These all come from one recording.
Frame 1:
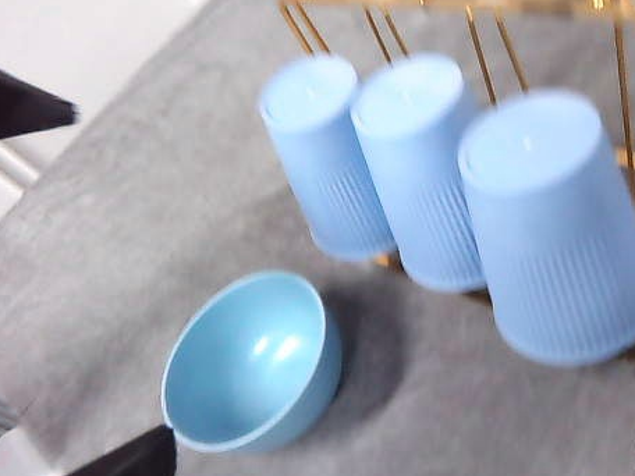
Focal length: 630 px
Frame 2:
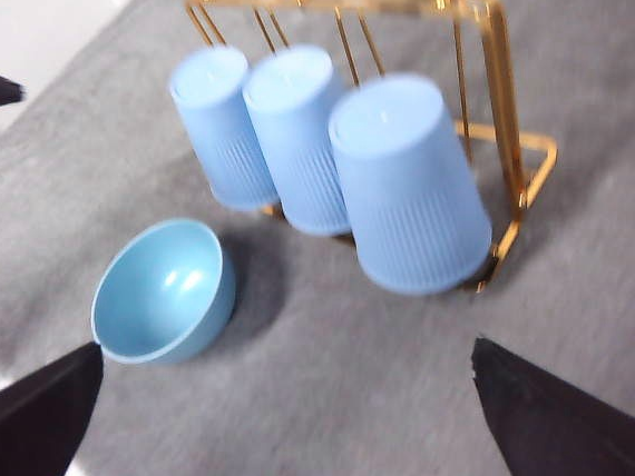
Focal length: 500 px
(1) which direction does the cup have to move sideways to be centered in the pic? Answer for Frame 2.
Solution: left
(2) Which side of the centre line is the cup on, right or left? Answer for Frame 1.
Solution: right
